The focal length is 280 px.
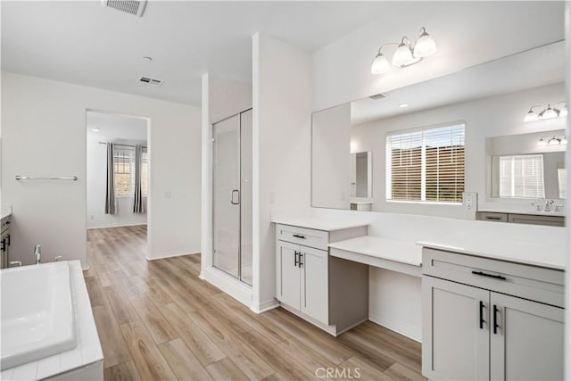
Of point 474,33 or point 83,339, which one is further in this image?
point 474,33

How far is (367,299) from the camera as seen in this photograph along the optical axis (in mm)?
2465

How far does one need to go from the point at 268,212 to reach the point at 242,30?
1.74m

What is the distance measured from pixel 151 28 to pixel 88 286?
295 cm

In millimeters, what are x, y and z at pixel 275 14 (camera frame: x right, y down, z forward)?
(-87, -1499, 2355)

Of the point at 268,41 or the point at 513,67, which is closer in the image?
the point at 513,67

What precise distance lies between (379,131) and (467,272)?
138cm

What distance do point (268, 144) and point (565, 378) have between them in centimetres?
243

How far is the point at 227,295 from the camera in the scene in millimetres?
3039

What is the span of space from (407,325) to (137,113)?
4612mm

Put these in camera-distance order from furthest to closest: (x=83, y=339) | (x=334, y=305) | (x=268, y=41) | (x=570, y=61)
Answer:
(x=268, y=41) → (x=334, y=305) → (x=83, y=339) → (x=570, y=61)

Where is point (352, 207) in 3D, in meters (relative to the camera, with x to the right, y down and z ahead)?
(0.64, 0.16, 2.63)

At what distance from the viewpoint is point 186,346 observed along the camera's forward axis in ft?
6.73

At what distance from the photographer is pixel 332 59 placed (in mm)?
2789

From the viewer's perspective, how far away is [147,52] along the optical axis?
2992mm

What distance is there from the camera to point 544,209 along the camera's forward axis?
5.30 ft

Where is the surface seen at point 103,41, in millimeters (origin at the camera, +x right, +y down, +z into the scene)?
(-1820, -1487, 2756)

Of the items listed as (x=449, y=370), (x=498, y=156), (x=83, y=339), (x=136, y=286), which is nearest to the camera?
(x=83, y=339)

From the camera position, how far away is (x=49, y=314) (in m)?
1.81

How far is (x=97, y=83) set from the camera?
386 cm

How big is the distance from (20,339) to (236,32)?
9.33 feet

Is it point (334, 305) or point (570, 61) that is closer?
point (570, 61)

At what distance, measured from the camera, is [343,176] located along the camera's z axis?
271 centimetres
